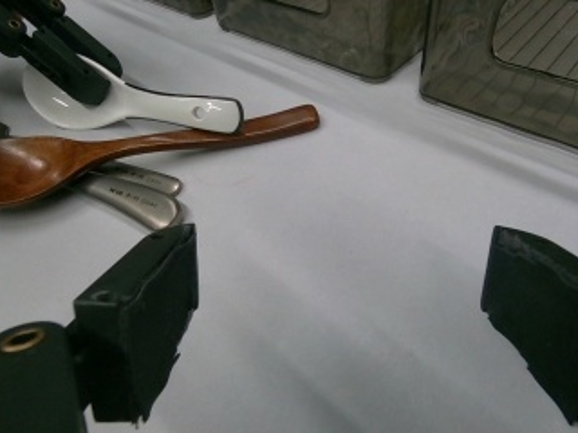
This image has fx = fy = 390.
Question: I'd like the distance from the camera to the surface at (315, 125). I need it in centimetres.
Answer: About 20.3 cm from the camera.

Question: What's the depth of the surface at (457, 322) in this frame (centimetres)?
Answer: I'd say 12.9 cm.

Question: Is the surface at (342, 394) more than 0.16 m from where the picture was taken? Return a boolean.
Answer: False

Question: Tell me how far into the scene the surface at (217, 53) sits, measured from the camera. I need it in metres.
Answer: 0.271 m from the camera.

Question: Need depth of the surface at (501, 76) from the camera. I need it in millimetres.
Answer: 171 mm or so.

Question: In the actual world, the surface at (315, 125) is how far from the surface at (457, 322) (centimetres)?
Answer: Just about 11.9 cm.

